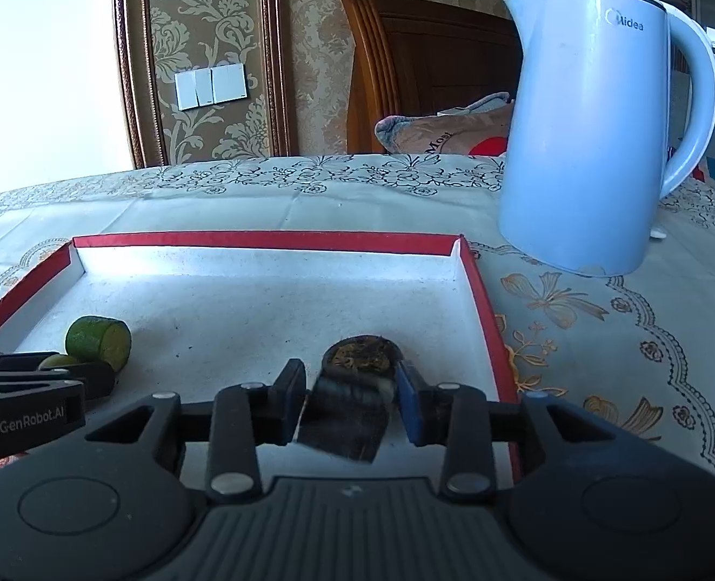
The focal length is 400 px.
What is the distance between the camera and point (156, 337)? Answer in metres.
0.232 m
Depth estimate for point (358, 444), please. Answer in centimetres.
13.4 cm
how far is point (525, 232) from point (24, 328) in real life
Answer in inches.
15.9 in
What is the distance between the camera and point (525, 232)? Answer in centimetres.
31.1 cm
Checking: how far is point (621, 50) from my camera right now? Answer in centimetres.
20.2 cm
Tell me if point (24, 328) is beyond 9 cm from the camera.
yes
